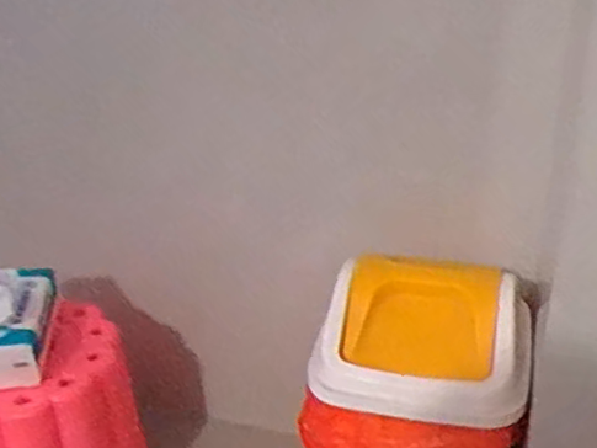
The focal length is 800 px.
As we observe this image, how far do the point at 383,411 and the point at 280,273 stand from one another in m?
0.363

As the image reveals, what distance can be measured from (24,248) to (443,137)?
21.75 inches

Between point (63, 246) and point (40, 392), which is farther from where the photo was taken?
point (63, 246)

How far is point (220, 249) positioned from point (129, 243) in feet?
0.399

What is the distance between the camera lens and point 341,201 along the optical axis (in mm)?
1033

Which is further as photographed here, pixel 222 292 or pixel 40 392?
pixel 222 292

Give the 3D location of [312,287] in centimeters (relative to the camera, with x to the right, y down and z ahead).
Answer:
(1.9, 9.0, 112.7)

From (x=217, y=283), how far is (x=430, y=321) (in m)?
0.400

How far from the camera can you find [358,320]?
82.3 cm

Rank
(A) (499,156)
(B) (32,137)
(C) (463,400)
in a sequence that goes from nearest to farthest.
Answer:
(C) (463,400) → (B) (32,137) → (A) (499,156)

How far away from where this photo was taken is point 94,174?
36.99 inches

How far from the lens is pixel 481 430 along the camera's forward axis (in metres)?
0.770

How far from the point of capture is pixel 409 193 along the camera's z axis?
3.382ft

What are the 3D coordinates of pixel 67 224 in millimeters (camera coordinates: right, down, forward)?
(-291, 1, 1007)

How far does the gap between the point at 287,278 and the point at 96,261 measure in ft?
0.847

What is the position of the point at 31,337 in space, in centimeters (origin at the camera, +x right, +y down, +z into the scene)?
(-28.7, 12.2, 86.1)

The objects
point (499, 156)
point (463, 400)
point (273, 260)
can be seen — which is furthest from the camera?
point (273, 260)

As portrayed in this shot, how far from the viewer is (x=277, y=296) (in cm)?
113.1

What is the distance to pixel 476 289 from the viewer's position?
82.7 centimetres

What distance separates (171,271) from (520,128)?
1.633 feet

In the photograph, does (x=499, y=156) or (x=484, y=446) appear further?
(x=499, y=156)

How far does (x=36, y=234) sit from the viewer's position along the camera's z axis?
40.12 inches

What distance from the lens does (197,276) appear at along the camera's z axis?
1108 millimetres
